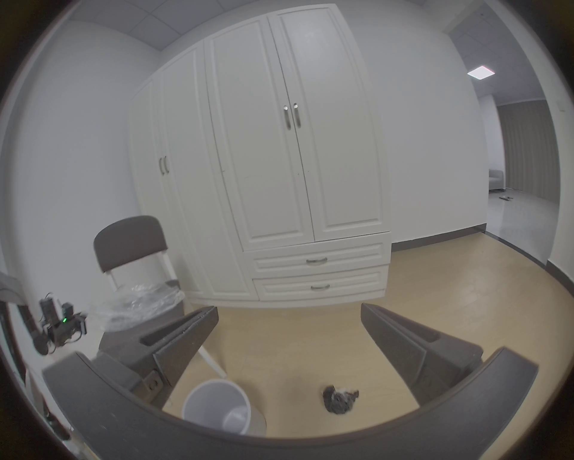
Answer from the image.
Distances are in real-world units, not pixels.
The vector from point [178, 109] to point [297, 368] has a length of 1.478 metres.
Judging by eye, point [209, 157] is 0.706 metres from the camera.
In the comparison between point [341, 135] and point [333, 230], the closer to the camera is point [341, 135].
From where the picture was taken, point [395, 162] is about 1.038 metres away.
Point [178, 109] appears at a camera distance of 0.632 metres.
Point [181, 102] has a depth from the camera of 0.616 metres.
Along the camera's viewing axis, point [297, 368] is 0.557 metres out.
